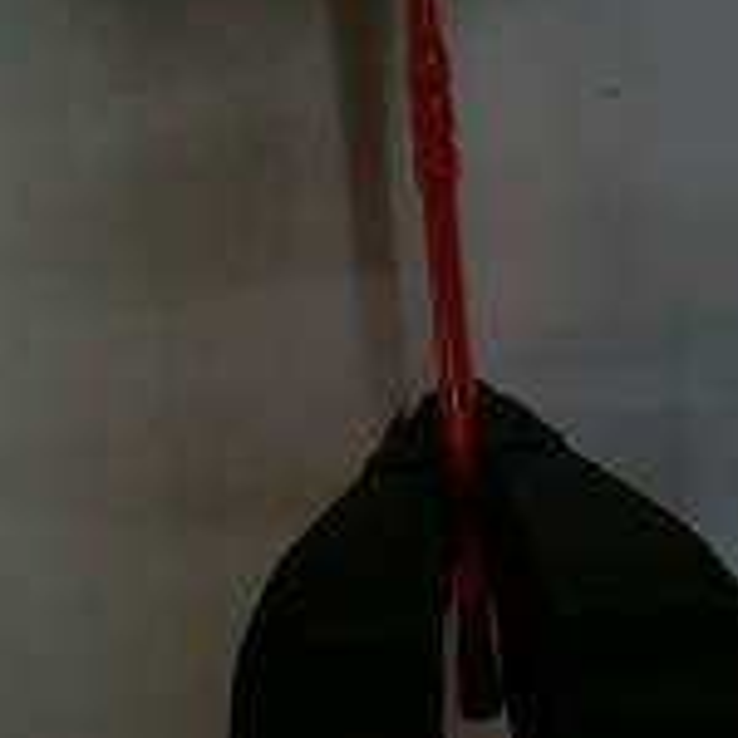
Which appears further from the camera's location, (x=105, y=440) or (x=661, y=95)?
(x=105, y=440)

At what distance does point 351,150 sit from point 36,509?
92mm

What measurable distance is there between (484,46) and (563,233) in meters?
0.032

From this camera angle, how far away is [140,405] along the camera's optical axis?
170 mm

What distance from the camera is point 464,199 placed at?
0.153 meters

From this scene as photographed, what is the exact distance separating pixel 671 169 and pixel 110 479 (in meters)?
0.128

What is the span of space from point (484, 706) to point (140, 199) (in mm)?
107

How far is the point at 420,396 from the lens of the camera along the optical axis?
0.522ft

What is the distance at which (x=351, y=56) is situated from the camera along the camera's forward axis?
0.504ft

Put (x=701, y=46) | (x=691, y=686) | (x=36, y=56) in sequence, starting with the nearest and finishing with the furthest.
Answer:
(x=691, y=686) < (x=701, y=46) < (x=36, y=56)

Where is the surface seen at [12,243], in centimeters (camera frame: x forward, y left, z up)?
(17.1, 7.6, 2.0)

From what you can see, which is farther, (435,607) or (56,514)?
(56,514)

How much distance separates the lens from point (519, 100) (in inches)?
5.87

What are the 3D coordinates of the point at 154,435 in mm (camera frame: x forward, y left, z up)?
(170, 46, -11)

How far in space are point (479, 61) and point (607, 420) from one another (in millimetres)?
60

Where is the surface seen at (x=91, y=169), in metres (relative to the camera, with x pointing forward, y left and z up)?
(0.166, 0.058, 0.032)

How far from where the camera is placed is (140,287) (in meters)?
0.167

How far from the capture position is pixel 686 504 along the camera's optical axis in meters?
0.152

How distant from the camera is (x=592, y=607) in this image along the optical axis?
76 mm

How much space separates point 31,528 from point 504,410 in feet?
0.370

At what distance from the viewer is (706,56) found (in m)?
0.142

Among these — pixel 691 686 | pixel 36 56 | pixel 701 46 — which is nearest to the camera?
pixel 691 686

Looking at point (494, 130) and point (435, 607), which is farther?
point (494, 130)
